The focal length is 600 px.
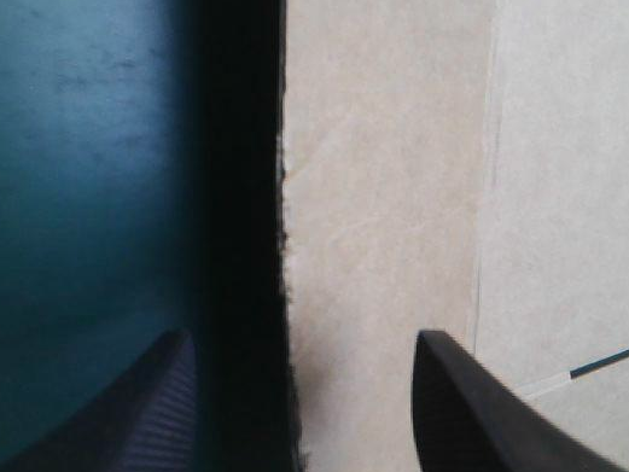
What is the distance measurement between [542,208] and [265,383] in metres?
0.118

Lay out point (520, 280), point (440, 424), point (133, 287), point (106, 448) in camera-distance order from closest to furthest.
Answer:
point (106, 448) < point (440, 424) < point (133, 287) < point (520, 280)

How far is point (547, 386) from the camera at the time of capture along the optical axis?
9.59 inches

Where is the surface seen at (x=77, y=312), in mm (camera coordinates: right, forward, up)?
(-57, 143, -18)

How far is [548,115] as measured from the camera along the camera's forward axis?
0.208 meters

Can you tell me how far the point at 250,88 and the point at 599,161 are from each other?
144 mm

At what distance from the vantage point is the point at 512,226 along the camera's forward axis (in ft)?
0.696

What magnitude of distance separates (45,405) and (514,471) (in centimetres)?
11.5

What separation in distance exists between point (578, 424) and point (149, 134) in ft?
0.721

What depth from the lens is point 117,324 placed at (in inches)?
5.86

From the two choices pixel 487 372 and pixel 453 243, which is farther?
pixel 453 243

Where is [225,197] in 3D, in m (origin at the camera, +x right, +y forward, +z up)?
(-0.023, 0.156, 0.010)

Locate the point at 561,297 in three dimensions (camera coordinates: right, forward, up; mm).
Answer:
(96, 235, -24)

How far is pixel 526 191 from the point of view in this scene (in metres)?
0.211

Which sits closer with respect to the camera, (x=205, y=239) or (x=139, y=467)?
(x=139, y=467)

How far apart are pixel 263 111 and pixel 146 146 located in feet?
0.104

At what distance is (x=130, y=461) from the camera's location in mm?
80

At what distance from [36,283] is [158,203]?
33mm

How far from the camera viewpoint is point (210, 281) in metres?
0.159

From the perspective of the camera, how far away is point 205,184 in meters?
0.152

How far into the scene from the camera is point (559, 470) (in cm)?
7.3

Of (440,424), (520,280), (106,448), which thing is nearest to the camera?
(106,448)

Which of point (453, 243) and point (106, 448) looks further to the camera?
point (453, 243)
